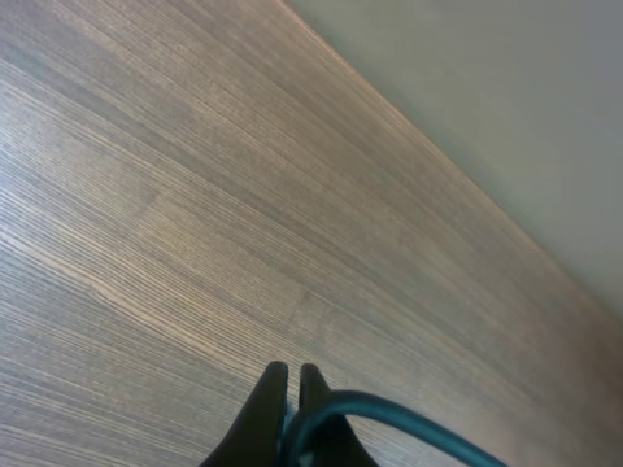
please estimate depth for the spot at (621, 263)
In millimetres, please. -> about 658 mm
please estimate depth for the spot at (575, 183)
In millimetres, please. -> about 563 mm
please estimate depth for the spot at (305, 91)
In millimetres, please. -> about 472 mm
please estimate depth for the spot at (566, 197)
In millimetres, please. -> about 589 mm
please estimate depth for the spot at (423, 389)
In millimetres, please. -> about 469 mm
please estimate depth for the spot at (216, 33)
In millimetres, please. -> about 422 mm
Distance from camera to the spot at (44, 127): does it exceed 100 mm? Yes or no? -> yes
